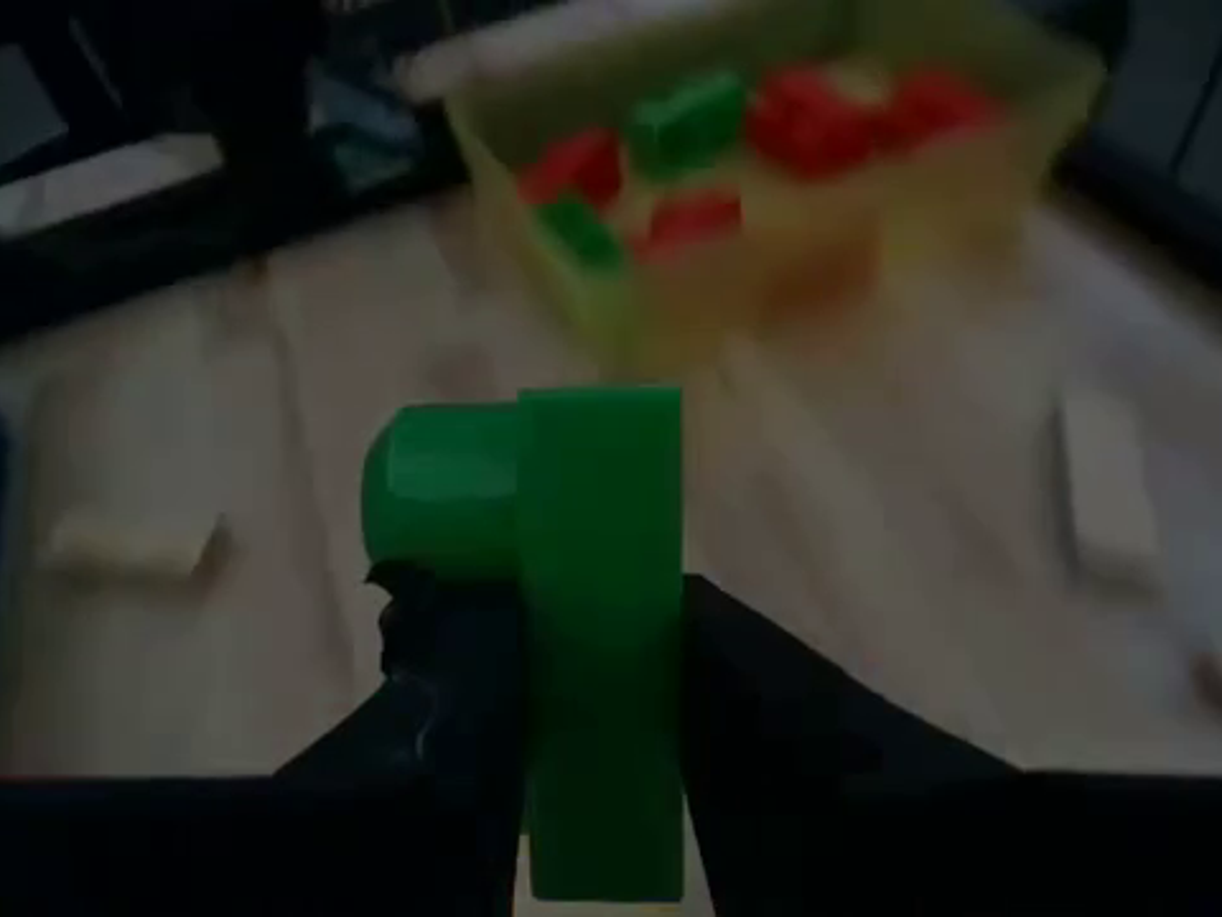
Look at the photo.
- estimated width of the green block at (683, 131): 4 cm
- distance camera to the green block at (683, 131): 45 cm
